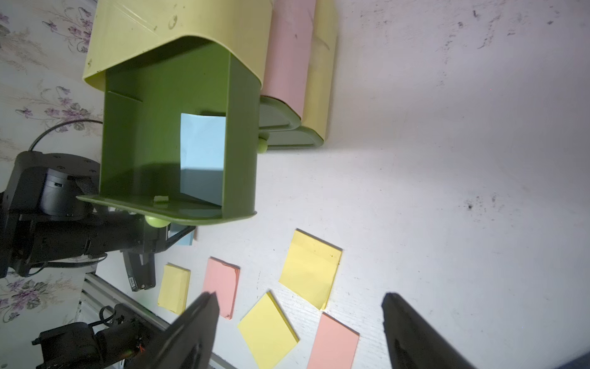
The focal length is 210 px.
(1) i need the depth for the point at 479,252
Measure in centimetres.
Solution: 22.2
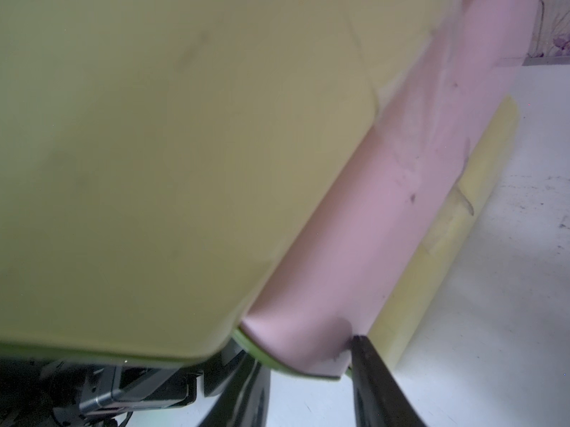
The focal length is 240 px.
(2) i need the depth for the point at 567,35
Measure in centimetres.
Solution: 21.4
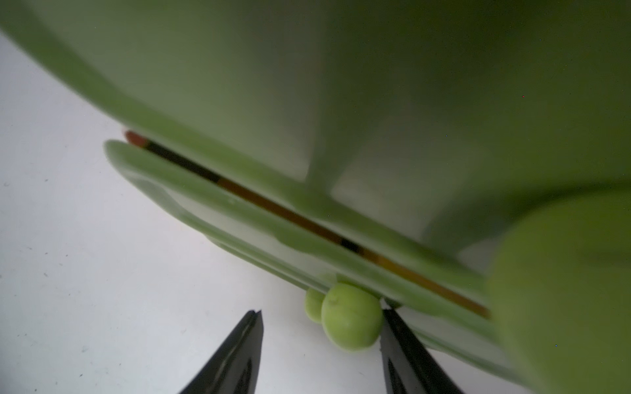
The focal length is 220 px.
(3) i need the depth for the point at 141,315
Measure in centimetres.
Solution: 16.1
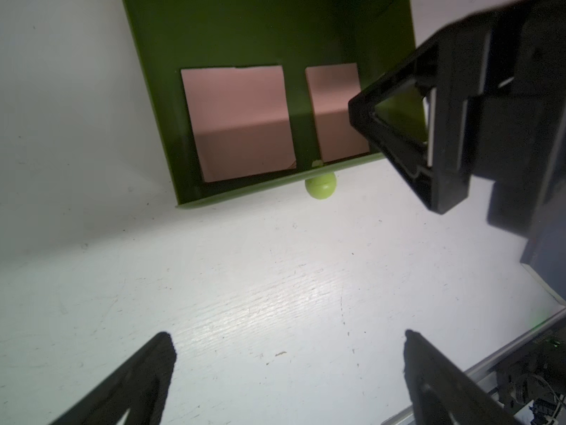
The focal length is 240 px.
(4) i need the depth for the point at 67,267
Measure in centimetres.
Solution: 16.9
